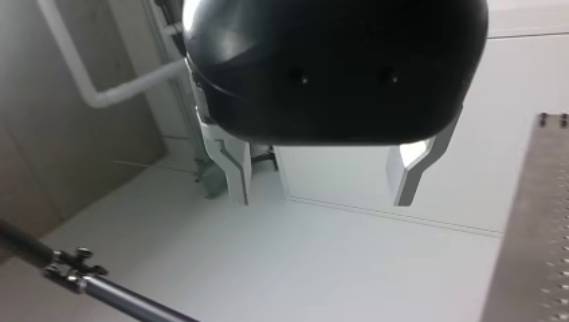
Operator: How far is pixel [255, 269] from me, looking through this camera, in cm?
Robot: 155.0 centimetres
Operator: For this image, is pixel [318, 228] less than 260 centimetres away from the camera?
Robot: Yep
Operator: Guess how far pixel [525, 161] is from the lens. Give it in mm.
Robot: 606 millimetres
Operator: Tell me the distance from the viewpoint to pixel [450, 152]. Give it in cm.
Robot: 136.3 centimetres
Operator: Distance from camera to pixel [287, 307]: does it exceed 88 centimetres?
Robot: Yep
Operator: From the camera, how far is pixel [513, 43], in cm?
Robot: 110.3 centimetres
